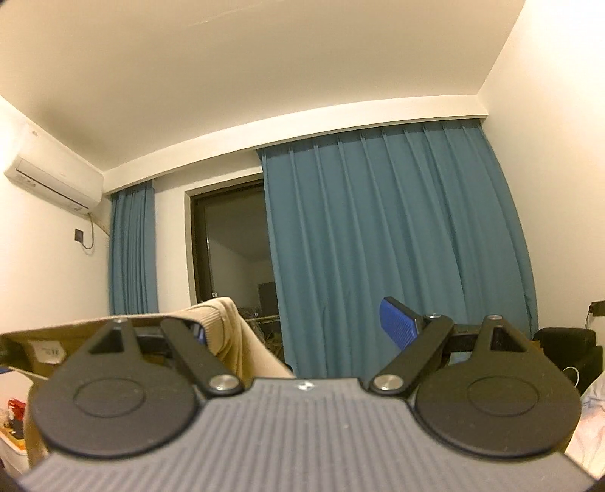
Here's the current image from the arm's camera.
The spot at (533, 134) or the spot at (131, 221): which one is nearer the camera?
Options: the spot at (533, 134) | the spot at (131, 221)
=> the spot at (533, 134)
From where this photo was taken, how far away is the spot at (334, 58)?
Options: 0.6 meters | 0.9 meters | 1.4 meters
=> 1.4 meters
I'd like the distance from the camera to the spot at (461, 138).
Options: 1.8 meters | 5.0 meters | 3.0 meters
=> 1.8 meters
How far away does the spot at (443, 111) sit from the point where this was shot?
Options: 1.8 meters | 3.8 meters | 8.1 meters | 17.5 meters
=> 1.8 meters
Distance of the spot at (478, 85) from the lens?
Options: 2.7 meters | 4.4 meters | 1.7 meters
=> 1.7 meters
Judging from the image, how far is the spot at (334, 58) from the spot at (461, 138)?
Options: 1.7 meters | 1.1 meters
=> 1.1 meters
